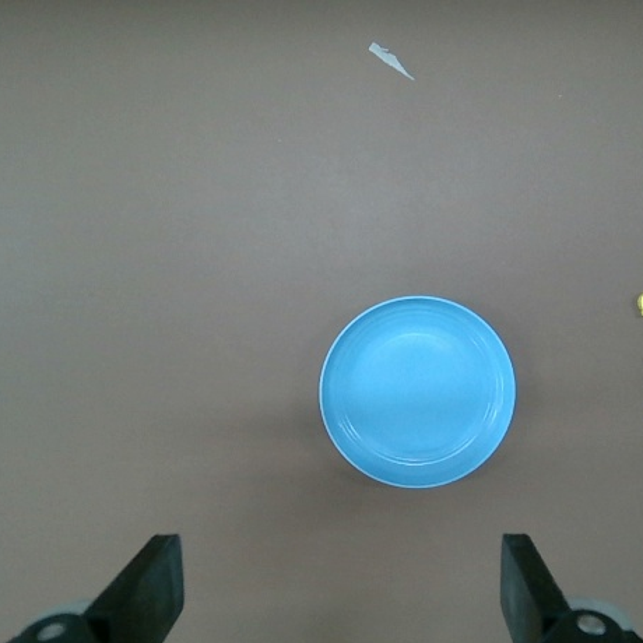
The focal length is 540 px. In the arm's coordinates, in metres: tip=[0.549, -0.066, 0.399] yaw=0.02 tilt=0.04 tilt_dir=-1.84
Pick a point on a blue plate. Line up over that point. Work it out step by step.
Blue plate: pixel (418, 392)
Where the gripper would land: (372, 352)
Offset right in the picture ≈ 0.046 m
Offset up in the picture ≈ -0.042 m
Picture right, in the arm's axes = (cos(yaw), sin(yaw)) = (cos(0.02), sin(0.02)) = (1.000, 0.020)
Picture up, in the arm's axes = (-sin(yaw), cos(yaw)) = (-0.020, 1.000)
Move = offset right × picture right + offset up × picture up = 0.046 × (1.000, 0.020) + (-0.042) × (-0.020, 1.000) = (0.047, -0.041) m
New position = tip + move = (0.549, -0.066) + (0.047, -0.041) = (0.596, -0.107) m
Distance to move = √(0.047² + (-0.041)²) = 0.062 m
Already lined up (within 0.02 m)? 0.062 ≥ 0.02, so no
